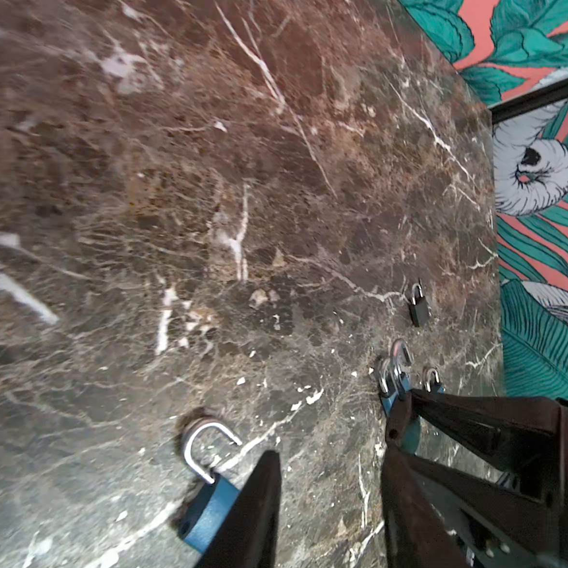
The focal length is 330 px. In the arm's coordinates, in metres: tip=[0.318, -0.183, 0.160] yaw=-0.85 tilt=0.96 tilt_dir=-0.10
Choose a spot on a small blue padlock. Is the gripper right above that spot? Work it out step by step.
Small blue padlock: at (215, 499)
Where the gripper would land: (144, 395)
Error right in the picture ≈ 0.042 m
Error up in the picture ≈ -0.064 m
Picture right, in the arm's axes = (cos(yaw), sin(yaw)) = (cos(-0.85), sin(-0.85)) = (0.660, -0.751)
Picture up, in the arm's axes = (-sin(yaw), cos(yaw)) = (0.751, 0.660)
Move = error right × picture right + error up × picture up = 0.042 × (0.660, -0.751) + (-0.064) × (0.751, 0.660) = (-0.020, -0.074) m
New position = tip + move = (0.318, -0.183) + (-0.020, -0.074) = (0.298, -0.257) m
Length of the move = √((-0.020)² + (-0.074)²) = 0.077 m
Lined up (within 0.02 m)? 0.077 ≥ 0.02, so no
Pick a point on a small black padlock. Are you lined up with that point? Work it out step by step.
Small black padlock: at (418, 305)
Where the gripper would land: (144, 395)
Error right in the picture ≈ 0.314 m
Error up in the picture ≈ 0.062 m
Picture right, in the arm's axes = (cos(yaw), sin(yaw)) = (cos(-0.85), sin(-0.85)) = (0.660, -0.751)
Picture up, in the arm's axes = (-sin(yaw), cos(yaw)) = (0.751, 0.660)
Move = error right × picture right + error up × picture up = 0.314 × (0.660, -0.751) + 0.062 × (0.751, 0.660) = (0.254, -0.195) m
New position = tip + move = (0.318, -0.183) + (0.254, -0.195) = (0.572, -0.378) m
Length of the move = √(0.254² + (-0.195)²) = 0.320 m
Lined up (within 0.02 m)? 0.320 ≥ 0.02, so no
